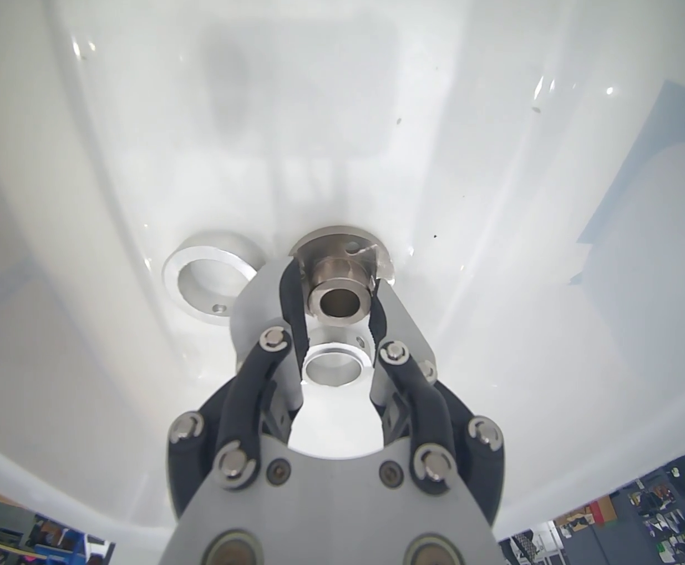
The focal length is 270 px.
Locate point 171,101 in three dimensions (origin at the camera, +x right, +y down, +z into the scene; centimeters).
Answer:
(-6.4, -6.8, 9.4)

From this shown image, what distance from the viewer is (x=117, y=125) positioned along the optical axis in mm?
97

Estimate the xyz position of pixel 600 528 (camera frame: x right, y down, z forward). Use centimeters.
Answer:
(442.9, 419.4, 390.2)

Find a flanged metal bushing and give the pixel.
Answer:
(339, 284)

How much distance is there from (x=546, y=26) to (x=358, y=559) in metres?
0.159

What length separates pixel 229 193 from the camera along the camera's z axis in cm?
11.6

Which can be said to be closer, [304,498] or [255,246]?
[304,498]

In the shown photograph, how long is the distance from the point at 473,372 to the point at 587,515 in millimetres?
7044

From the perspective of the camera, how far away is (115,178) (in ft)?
0.357

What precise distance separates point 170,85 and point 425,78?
93 millimetres

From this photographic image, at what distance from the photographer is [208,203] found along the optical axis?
118 mm

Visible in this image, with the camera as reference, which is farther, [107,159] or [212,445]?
[107,159]

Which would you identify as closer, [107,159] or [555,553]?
[107,159]

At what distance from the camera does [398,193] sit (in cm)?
11.8

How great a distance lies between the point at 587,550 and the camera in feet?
12.332

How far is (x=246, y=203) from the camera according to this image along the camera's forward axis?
0.388 ft

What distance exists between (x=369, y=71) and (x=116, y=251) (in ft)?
0.471

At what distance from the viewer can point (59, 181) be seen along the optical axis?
0.107 meters
